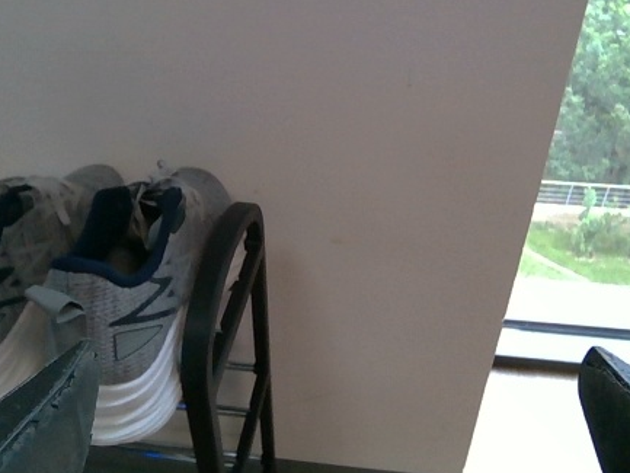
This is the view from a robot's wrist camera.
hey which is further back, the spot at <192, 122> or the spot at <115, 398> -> spot at <192, 122>
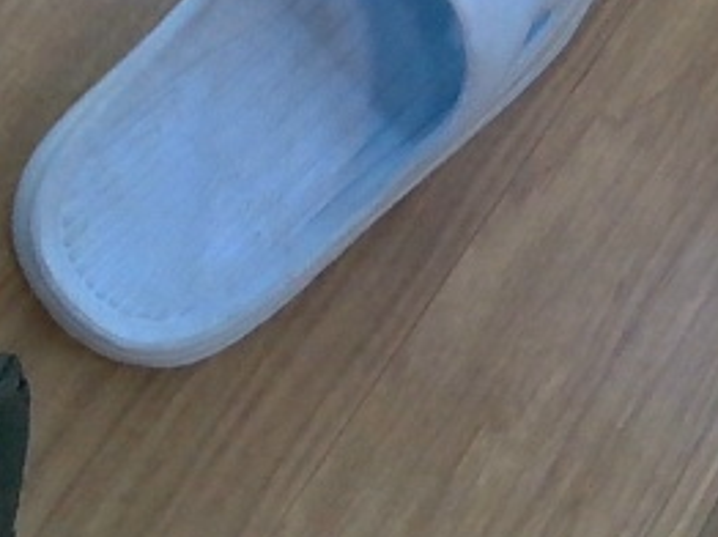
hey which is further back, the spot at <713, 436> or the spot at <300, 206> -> spot at <713, 436>
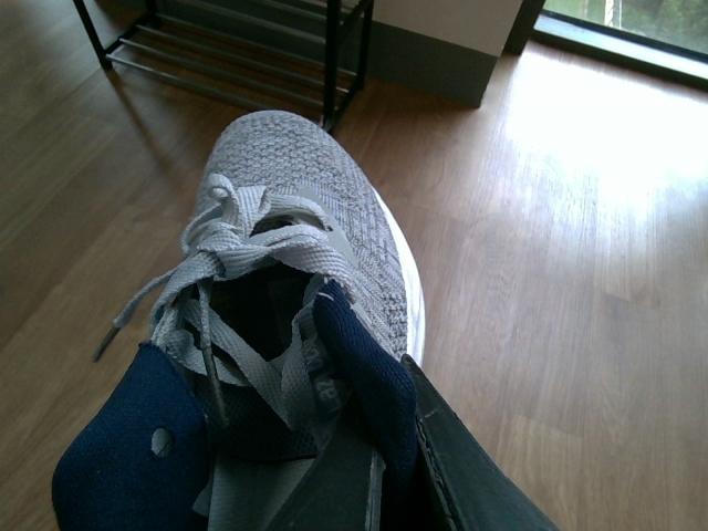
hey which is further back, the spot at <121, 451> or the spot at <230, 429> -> spot at <230, 429>
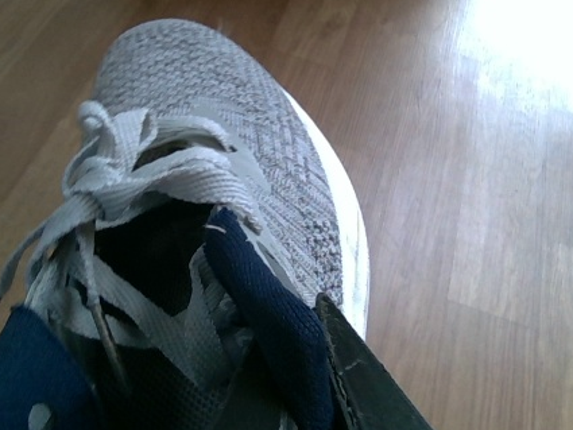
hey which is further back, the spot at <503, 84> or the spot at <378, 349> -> spot at <503, 84>
